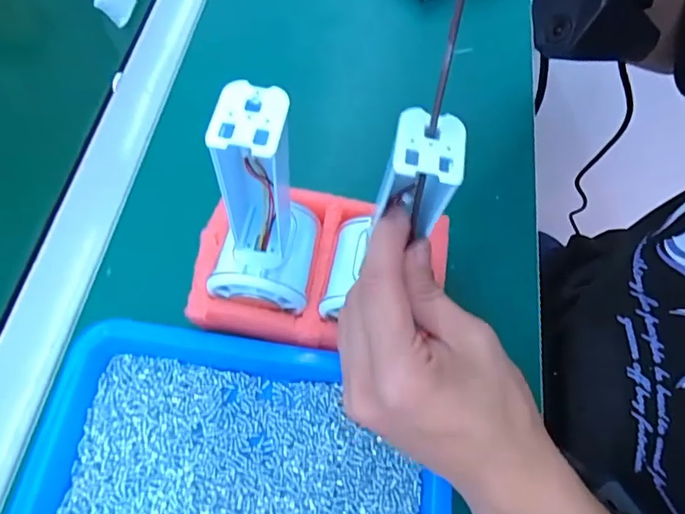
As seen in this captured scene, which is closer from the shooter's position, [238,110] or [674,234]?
[238,110]

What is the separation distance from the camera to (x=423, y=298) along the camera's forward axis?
0.210m

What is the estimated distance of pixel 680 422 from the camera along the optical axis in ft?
0.849

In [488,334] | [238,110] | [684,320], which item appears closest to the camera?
[238,110]

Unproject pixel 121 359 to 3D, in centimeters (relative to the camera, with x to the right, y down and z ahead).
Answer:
(-13.0, 6.0, 29.0)

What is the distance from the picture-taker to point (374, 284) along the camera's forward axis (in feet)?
0.612

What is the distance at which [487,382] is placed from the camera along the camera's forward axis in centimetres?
18.9

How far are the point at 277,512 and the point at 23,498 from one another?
0.132 meters

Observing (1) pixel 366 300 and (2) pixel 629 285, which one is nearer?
(1) pixel 366 300

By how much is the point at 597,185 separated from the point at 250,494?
0.365m

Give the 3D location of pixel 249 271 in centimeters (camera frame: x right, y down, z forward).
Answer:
(-4.9, 0.7, 25.7)

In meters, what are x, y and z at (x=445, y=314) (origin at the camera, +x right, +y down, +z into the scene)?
(0.043, 0.024, 0.206)

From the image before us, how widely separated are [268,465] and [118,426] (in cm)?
8.6

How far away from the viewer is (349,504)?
263 mm

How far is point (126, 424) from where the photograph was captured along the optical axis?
27.5 centimetres

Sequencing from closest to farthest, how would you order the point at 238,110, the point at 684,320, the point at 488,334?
the point at 238,110
the point at 488,334
the point at 684,320

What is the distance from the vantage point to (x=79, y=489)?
261 mm

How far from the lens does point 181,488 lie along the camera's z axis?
0.875 ft

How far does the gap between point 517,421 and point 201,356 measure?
0.185 m

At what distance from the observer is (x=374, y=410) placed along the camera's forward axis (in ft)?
0.617

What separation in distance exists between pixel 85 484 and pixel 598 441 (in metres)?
0.303

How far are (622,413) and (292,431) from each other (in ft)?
0.649

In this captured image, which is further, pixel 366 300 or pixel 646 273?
pixel 646 273
